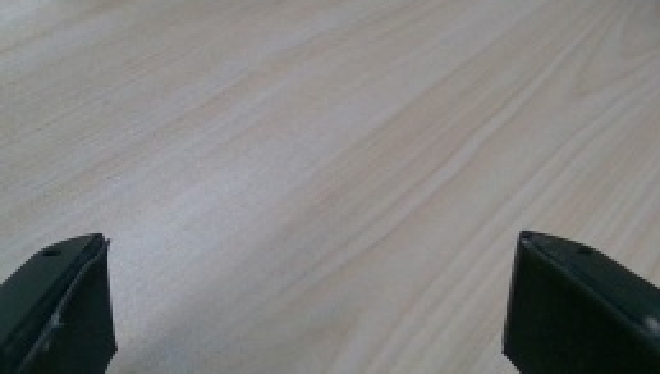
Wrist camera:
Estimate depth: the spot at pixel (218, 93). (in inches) About 6.6 inches.
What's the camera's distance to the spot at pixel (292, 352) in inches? About 5.3 inches.
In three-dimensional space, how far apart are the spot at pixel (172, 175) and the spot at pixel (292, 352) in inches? About 2.3 inches.
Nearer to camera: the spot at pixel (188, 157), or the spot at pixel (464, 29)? The spot at pixel (188, 157).
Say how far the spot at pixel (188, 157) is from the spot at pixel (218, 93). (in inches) About 1.0 inches.
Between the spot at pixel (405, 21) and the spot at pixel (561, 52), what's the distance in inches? About 2.7 inches.
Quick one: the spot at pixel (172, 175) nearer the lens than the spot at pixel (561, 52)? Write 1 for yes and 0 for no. 1
